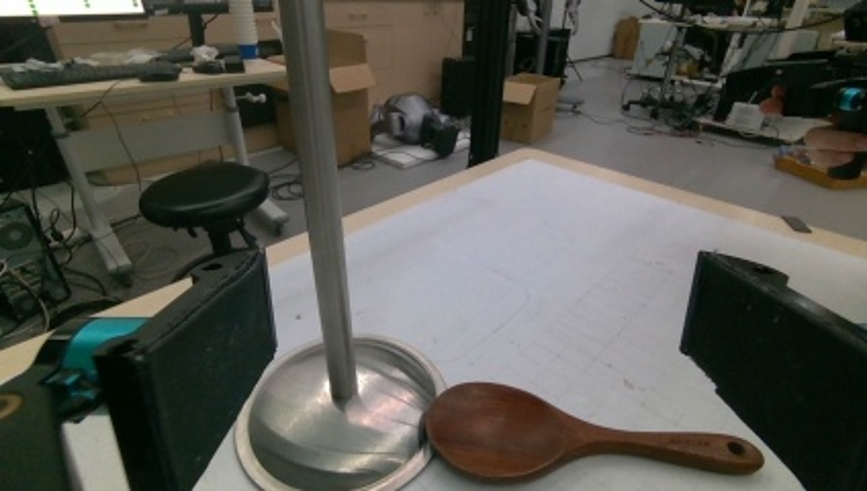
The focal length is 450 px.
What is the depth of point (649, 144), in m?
3.081
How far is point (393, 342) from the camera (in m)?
0.371
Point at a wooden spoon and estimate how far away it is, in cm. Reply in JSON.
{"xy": [502, 434], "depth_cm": 29.0}
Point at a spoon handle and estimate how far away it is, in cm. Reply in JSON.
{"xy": [714, 453], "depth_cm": 27.8}
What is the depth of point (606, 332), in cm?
39.3
